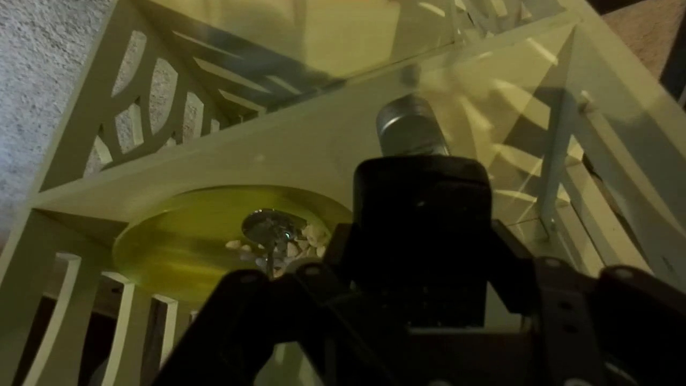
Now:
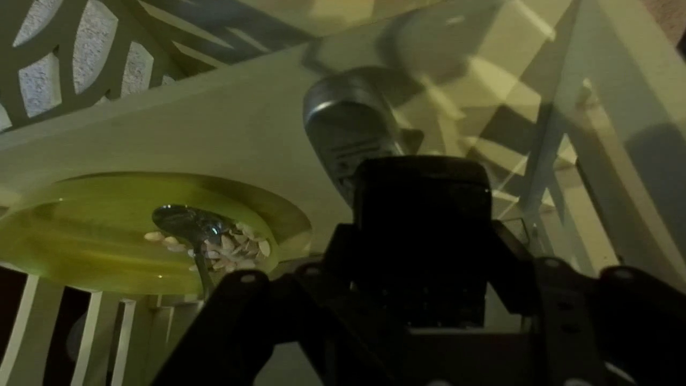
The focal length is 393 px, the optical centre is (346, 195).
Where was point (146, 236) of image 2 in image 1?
[227, 244]
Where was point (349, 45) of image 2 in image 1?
[410, 76]
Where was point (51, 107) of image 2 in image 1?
[137, 145]
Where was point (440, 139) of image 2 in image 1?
[473, 147]
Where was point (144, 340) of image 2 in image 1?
hidden
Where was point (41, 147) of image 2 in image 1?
[169, 167]
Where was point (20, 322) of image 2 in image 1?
[121, 324]
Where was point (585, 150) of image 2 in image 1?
[590, 148]
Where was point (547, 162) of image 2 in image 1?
[559, 162]
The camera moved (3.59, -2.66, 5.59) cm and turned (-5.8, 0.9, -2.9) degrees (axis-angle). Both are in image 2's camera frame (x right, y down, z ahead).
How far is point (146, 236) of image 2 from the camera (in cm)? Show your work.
Same point in image 1: (227, 244)
Lens distortion: small
Corrected for the turn = (227, 244) rotated by (5.8, -0.9, 2.9) degrees = (220, 198)
Parallax in x = 220 - 146 = 74 px
Pixels from centre = 220 - 346 = -126 px
Depth = (focal length * move right - pixels from centre * move ahead) / parallax = (393 * 3.59 - (-126) * 5.59) / 74 = (1410.87 - (-704.34)) / 74 = 2115.21 / 74 = 28.6 cm
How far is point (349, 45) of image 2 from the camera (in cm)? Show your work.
Same point in image 1: (410, 76)
Lens distortion: small
Corrected for the turn = (410, 76) rotated by (5.8, -0.9, 2.9) degrees = (413, 35)
Parallax in x = 413 - 349 = 64 px
Pixels from centre = 413 - 346 = 67 px
Depth = (focal length * move right - pixels from centre * move ahead) / parallax = (393 * 3.59 - 67 * 5.59) / 64 = (1410.87 - 374.53) / 64 = 1036.34 / 64 = 16.2 cm
